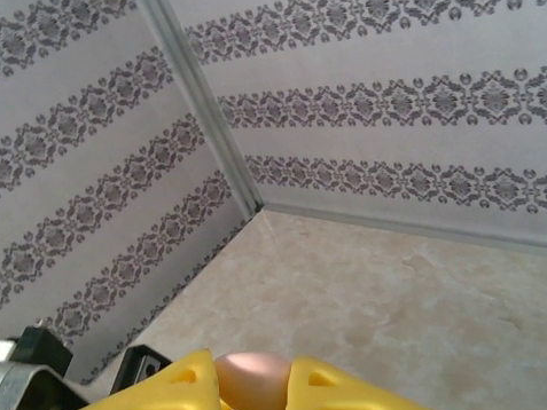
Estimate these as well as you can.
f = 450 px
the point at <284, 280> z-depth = 0.732 meters
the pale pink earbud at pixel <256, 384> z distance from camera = 0.090 meters
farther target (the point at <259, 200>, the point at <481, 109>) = the point at <259, 200>
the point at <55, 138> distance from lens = 0.685 meters
